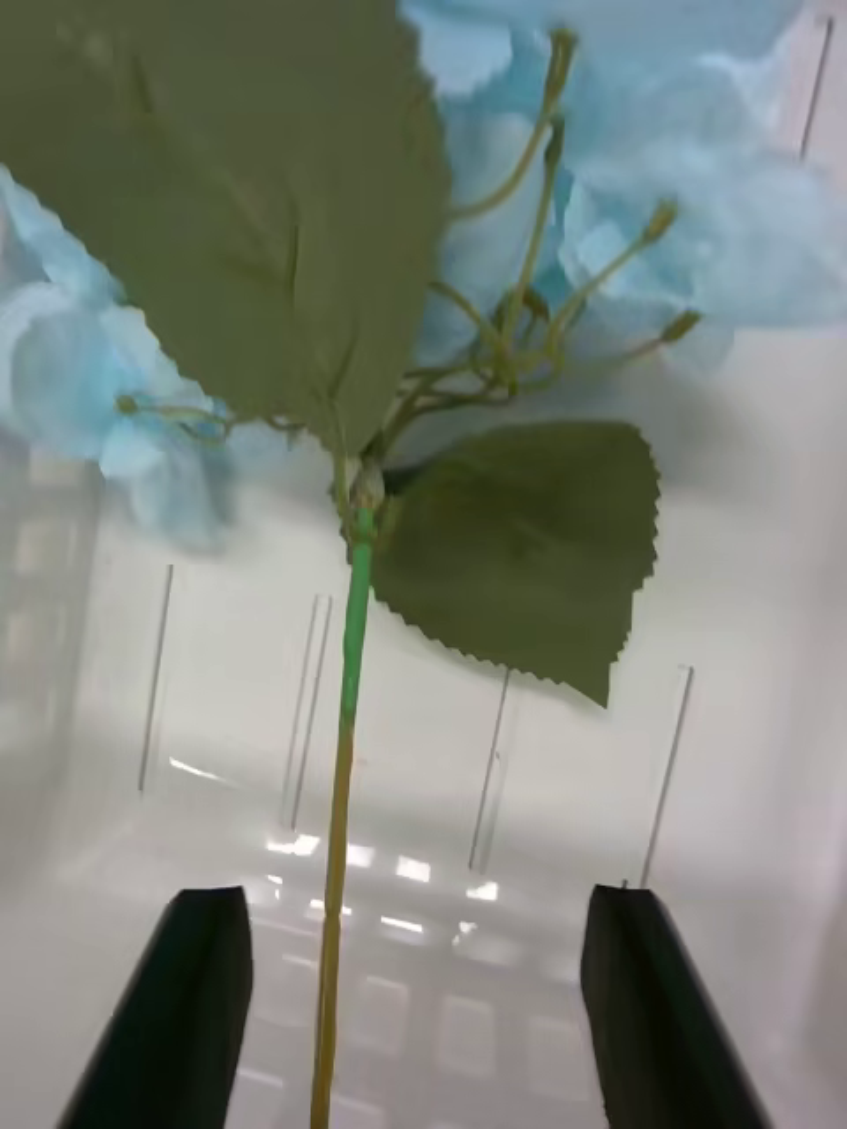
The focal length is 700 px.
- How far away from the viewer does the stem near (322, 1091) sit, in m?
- Roughly 0.170 metres.
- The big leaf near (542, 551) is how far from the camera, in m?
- Roughly 0.196 metres.
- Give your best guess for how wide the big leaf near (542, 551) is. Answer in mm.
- Roughly 74 millimetres.
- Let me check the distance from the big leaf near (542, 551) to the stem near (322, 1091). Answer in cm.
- Roughly 14.9 centimetres.
